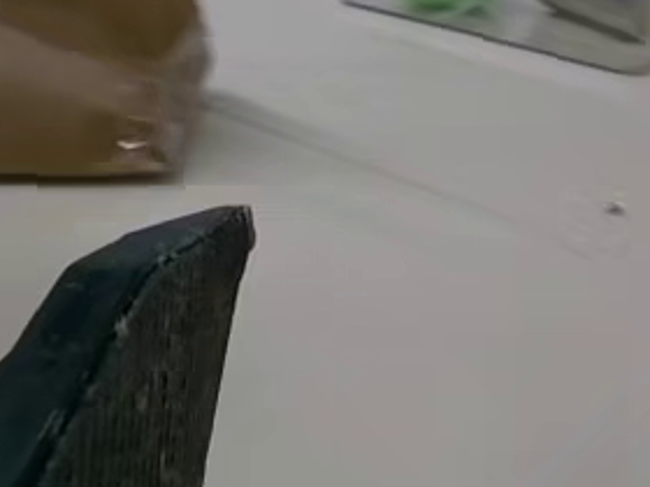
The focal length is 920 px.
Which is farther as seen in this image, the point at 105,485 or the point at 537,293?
the point at 537,293

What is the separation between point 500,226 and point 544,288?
0.153 ft

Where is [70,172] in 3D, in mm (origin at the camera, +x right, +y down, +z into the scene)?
(-104, -30, 399)

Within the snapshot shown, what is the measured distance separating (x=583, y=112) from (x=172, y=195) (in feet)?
0.719

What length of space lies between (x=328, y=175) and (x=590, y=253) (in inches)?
4.84

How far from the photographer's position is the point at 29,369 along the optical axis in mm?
72

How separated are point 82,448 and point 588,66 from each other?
50.7 cm

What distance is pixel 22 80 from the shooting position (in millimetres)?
391

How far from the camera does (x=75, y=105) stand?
15.41 inches

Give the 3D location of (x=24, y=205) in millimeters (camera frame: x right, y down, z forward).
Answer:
(-118, -16, 385)

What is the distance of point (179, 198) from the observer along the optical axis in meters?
0.389

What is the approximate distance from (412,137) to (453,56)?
0.124 meters

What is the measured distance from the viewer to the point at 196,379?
90 millimetres

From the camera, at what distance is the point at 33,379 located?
71 mm

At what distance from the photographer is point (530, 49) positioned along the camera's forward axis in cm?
55.2

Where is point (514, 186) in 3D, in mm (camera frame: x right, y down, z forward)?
(82, -25, 393)

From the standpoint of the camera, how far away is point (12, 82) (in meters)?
0.391

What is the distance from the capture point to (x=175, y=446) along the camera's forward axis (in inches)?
3.35
